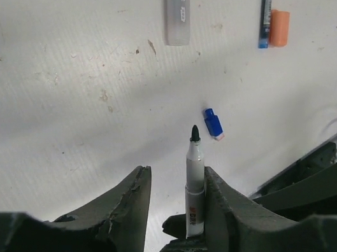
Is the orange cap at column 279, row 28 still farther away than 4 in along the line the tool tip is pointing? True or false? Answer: true
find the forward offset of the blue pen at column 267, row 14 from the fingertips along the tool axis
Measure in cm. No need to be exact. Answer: 23 cm
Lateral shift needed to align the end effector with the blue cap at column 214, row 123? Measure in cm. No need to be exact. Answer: right: 4 cm
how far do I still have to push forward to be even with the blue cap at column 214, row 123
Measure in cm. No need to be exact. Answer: 12 cm
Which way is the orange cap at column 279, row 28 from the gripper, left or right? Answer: right
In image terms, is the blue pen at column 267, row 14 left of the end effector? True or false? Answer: false
